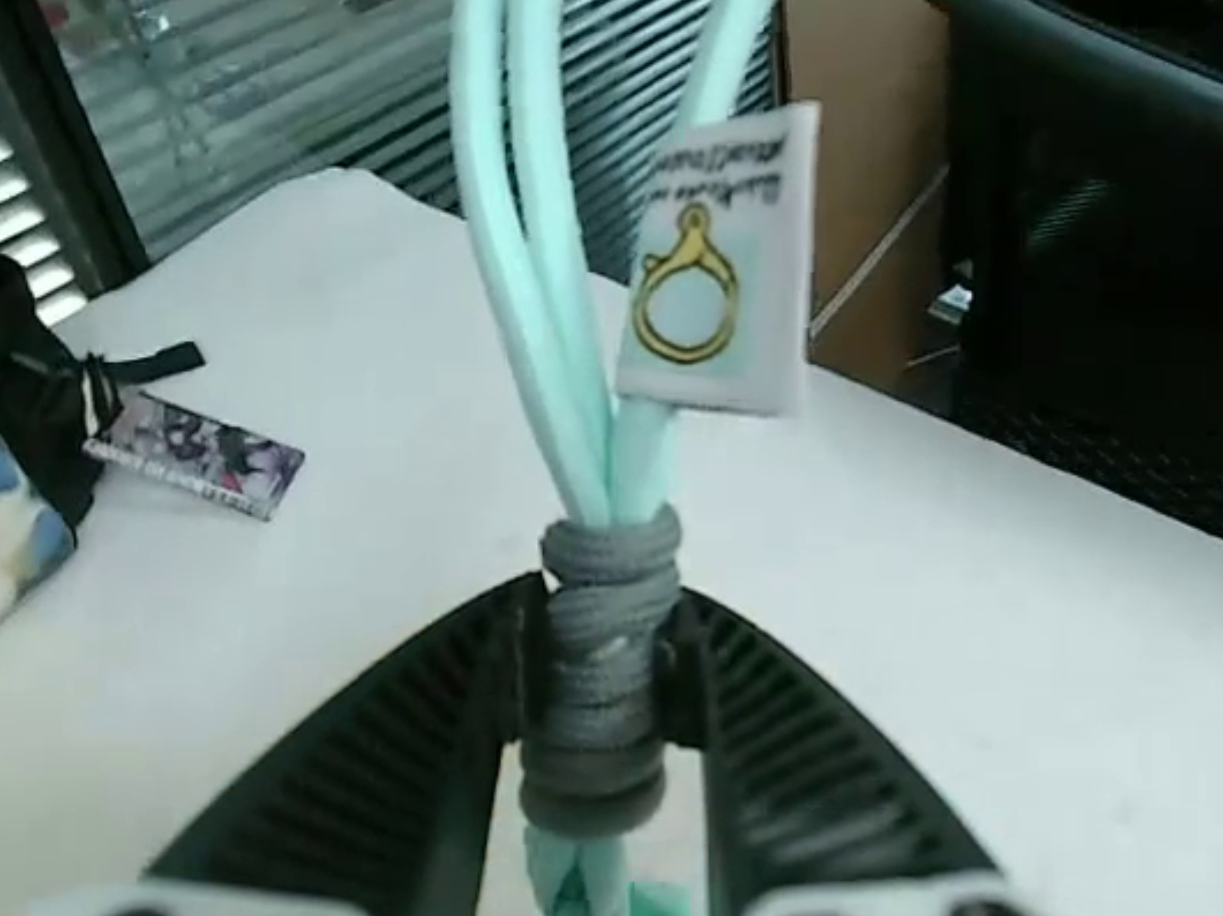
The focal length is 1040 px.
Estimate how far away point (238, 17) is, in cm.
70.2
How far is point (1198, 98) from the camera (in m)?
0.442
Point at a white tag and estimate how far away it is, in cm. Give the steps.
Pixel: (725, 236)
Opposite edges: (706, 406), (739, 117)
Size in the image = √((739 − 706)² + (406 − 117)²) = 291 px
Physical size ≈ 3.3 cm
Distance = focal length × physical size ÷ size in the image = 1040 × 3.3 ÷ 291 = 11.8 cm
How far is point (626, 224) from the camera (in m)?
1.113
